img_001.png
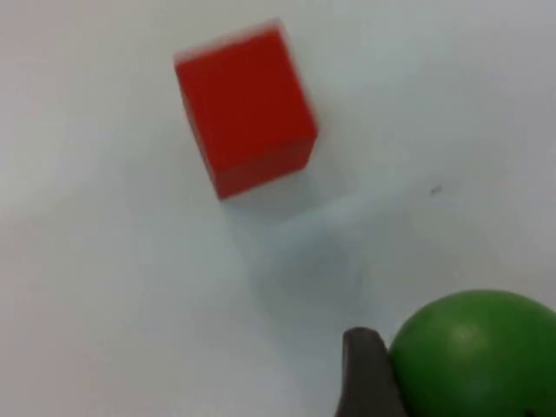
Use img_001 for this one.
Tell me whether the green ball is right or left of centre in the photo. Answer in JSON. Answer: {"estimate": "right"}
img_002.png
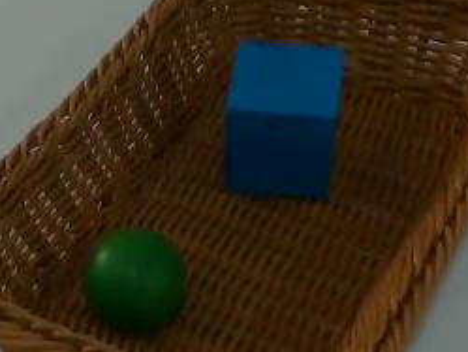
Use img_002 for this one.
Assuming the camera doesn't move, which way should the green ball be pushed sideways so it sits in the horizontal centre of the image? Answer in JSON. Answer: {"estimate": "right"}
